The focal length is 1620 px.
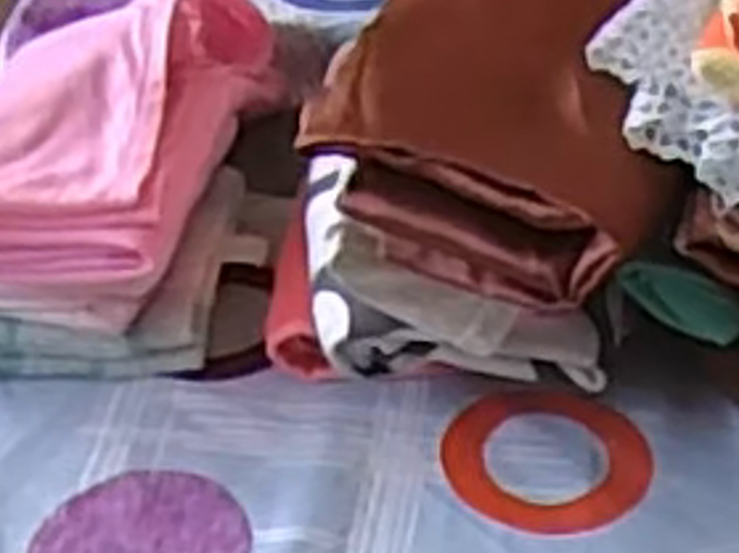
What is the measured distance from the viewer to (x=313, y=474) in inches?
28.95

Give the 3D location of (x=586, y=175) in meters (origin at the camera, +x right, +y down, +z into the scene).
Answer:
(0.086, -0.040, 0.636)

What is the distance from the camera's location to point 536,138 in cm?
64.2

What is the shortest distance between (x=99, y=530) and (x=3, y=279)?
12.5 centimetres

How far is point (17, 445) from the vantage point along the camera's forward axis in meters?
0.771

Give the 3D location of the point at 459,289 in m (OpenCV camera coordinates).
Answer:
(0.038, 0.006, 0.677)

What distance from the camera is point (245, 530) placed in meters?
0.717

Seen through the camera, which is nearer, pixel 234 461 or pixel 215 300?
pixel 234 461

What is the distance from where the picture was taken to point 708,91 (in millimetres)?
635

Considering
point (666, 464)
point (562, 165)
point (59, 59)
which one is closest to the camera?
point (562, 165)

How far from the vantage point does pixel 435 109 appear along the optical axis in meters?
0.656

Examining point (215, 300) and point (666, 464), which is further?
point (215, 300)

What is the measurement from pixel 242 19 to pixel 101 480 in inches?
12.12

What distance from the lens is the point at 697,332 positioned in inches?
28.58

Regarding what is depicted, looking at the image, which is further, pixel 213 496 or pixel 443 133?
pixel 213 496

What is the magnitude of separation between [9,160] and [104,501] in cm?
16.5

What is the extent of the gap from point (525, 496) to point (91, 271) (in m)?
0.221

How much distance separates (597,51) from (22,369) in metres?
0.329

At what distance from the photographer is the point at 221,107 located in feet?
2.722

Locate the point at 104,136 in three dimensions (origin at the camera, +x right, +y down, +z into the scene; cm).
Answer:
(-12.3, -6.6, 77.3)

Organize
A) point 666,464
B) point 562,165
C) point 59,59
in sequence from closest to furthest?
point 562,165, point 666,464, point 59,59

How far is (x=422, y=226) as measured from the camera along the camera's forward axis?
66.1cm

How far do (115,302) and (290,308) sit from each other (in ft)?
0.266
